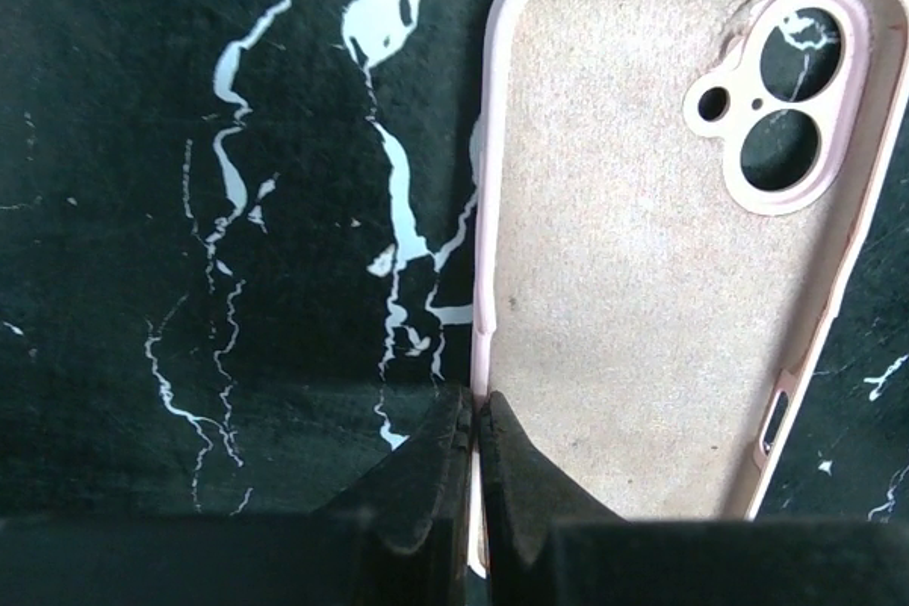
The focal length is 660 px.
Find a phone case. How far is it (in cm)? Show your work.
Pixel: (658, 275)
Edge pixels: (476, 226), (860, 245)
Size in pixels = √((860 - 476)² + (245 - 226)²) = 384 px
Real size ≈ 8.4 cm
Depth = focal length × real size / size in pixels = 660 × 8.4 / 384 = 14.4 cm
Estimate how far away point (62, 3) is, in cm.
10.2
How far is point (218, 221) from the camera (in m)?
0.13
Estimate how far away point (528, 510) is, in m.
0.08
